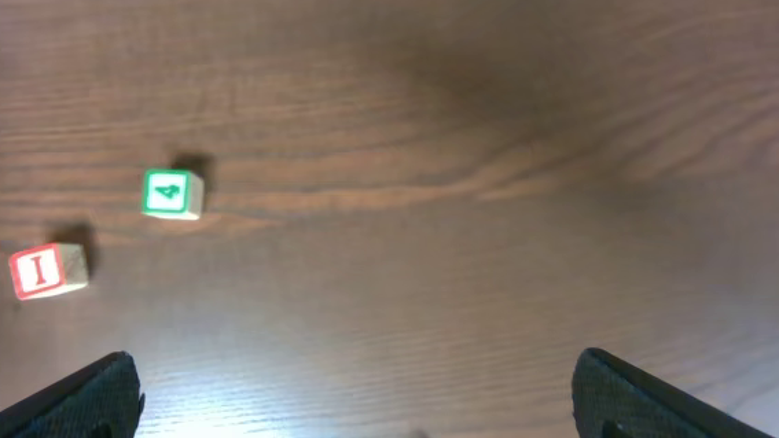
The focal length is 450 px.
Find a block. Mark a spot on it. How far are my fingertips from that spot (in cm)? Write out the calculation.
Where the fingertips would meet: at (348, 385), depth ≈ 9.5 cm
Block: at (48, 267), depth ≈ 28.6 cm
Ahead = object depth − fingertip depth = 28.6 − 9.5 = 19.1 cm
Right of the fingertips ≈ -19.4 cm
Down from the fingertips ≈ -0.5 cm
Distance = √(ahead² + right² + down²) = √(19.1² + (-19.4)² + (-0.5)²) = 27.2 cm
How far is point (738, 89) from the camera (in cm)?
33.9
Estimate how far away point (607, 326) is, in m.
0.318
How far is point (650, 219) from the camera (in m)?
0.327
